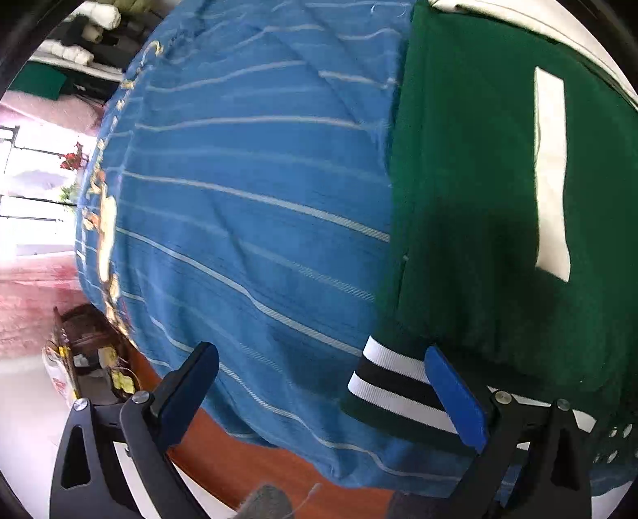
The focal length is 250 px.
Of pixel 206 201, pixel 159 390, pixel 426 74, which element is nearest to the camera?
pixel 159 390

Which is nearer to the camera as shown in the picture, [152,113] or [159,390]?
[159,390]

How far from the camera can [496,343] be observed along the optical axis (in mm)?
86

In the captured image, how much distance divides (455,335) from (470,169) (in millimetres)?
73

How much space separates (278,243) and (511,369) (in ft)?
0.44

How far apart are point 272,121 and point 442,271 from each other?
0.13m

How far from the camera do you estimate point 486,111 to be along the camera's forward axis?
0.274 ft

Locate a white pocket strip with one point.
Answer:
(551, 173)

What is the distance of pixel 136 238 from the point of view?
192 mm

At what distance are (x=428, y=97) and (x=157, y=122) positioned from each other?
248 mm

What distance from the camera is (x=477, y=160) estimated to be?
0.09 meters

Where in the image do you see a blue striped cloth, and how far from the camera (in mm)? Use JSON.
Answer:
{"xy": [245, 205], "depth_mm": 139}

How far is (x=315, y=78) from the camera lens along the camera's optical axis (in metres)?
0.13

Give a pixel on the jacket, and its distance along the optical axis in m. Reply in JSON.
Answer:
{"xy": [474, 197], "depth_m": 0.089}

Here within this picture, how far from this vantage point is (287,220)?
0.13m

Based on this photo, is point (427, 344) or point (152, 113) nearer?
point (427, 344)

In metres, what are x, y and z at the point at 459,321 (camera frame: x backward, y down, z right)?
(-0.093, 0.026, 0.060)

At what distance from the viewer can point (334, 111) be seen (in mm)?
120

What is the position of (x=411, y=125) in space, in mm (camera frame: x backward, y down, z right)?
(-101, -64, 44)

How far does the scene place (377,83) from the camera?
4.25 inches
